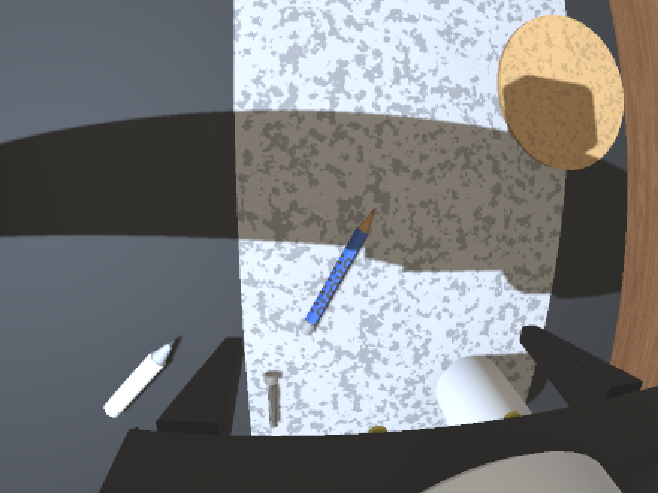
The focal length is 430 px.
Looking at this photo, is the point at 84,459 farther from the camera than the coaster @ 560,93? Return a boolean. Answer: true
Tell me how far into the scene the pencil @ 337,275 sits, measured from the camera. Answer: 25.7 centimeters
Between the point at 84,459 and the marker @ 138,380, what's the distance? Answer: 13.0 centimeters
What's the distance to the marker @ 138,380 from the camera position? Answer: 26.5 centimeters
